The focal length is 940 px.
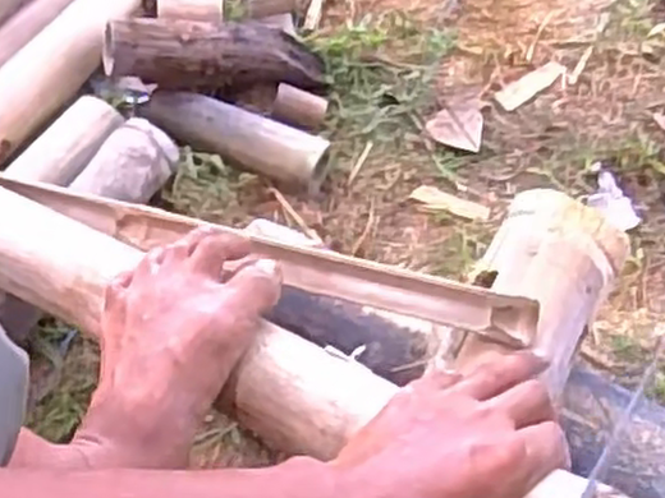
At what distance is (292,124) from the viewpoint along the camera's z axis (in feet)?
2.97

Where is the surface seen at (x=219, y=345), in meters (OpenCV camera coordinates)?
(-0.066, 0.057, 0.549)

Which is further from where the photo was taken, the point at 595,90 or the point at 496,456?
the point at 595,90

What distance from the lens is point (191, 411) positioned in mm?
543

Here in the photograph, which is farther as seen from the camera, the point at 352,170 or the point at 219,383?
the point at 352,170

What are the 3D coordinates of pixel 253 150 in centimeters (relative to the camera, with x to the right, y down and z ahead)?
(-7.3, -9.2, 87.3)

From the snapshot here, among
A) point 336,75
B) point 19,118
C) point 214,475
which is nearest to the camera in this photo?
point 214,475

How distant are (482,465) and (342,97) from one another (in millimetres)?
542

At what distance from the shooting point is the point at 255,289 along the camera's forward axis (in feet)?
1.88

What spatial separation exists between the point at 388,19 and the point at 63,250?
19.86 inches

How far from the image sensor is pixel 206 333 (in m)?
0.55

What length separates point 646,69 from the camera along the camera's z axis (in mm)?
986

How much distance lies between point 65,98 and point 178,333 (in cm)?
43.6

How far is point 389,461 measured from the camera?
1.555ft

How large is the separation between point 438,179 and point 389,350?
25.8 cm

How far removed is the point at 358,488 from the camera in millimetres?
457

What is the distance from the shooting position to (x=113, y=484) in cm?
40.0

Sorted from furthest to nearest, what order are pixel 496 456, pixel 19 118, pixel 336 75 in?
pixel 336 75 > pixel 19 118 > pixel 496 456

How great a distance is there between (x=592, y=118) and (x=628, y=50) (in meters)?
0.10

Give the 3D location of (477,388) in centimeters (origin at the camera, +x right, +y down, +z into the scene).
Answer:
(8.1, 7.8, 52.8)

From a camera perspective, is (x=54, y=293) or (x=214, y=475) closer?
(x=214, y=475)

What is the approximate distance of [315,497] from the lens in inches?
17.51

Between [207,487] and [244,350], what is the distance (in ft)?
0.52
